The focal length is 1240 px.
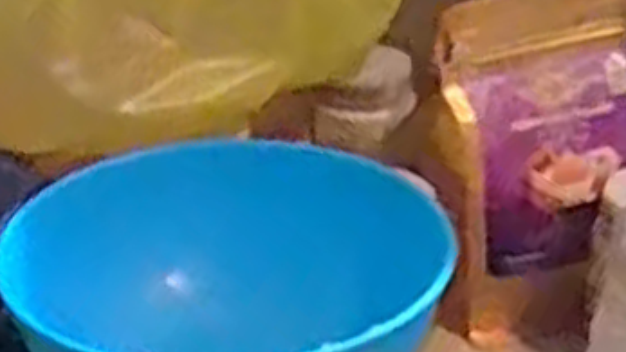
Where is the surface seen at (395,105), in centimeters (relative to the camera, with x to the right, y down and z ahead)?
(4.6, -4.0, 70.7)

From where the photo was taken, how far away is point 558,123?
60.2 centimetres

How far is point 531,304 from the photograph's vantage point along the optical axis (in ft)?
2.052

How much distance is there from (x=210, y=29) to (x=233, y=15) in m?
0.013

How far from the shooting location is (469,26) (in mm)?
586

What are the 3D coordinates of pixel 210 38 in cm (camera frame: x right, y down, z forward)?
(-4.7, -6.3, 56.7)

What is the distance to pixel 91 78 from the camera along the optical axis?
22.32 inches

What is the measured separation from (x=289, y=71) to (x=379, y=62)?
0.110m

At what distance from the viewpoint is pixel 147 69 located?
0.563 m

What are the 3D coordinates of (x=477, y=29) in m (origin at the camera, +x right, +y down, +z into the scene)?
(0.076, -0.068, 0.587)

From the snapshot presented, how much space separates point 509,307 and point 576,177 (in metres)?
0.072

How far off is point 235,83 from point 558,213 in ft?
0.539

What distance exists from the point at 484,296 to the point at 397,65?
0.473ft

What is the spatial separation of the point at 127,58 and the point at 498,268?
0.202 metres

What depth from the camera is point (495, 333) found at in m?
0.627

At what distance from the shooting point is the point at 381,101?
2.299 feet

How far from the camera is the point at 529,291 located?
62.5cm

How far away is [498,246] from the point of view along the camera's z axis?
0.602 meters
